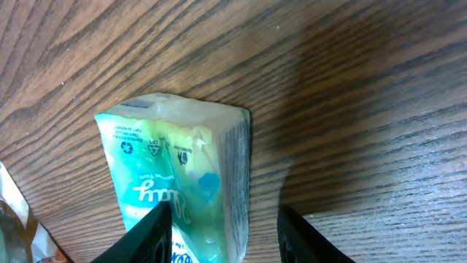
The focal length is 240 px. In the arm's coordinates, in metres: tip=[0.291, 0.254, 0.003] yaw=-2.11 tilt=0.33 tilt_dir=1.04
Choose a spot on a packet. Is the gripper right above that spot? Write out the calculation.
Packet: pixel (176, 138)
Going straight down, the gripper lands at: (230, 217)
Gap right in the picture ≈ -0.014 m
Gap up in the picture ≈ 0.038 m
Picture right, in the arm's axes = (cos(yaw), sin(yaw)) = (cos(-2.11), sin(-2.11)) = (-0.513, -0.858)
Picture up, in the arm's axes = (-sin(yaw), cos(yaw)) = (0.858, -0.513)
Move = gap right × picture right + gap up × picture up = -0.014 × (-0.513, -0.858) + 0.038 × (0.858, -0.513) = (0.040, -0.007) m
Goal = tip + move = (0.291, 0.254) + (0.040, -0.007) = (0.331, 0.247) m
Distance to move = √(0.040² + (-0.007)²) = 0.041 m
Lined up (within 0.02 m)? 0.041 ≥ 0.02, so no
